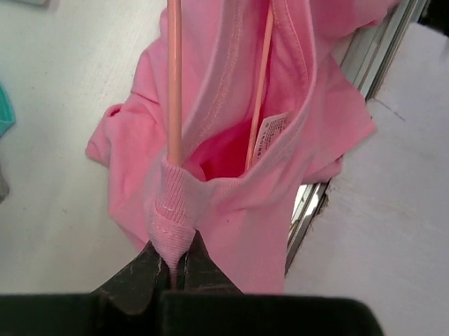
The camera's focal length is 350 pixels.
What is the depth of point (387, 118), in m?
0.360
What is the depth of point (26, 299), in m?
0.035
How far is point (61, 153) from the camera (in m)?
0.376
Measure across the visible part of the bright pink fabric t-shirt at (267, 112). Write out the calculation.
Actual size ≈ 22.8 cm
Edge pixels: (150, 46), (342, 155)
Apparent size = √((342 - 150)² + (155 - 46)²) = 221 px
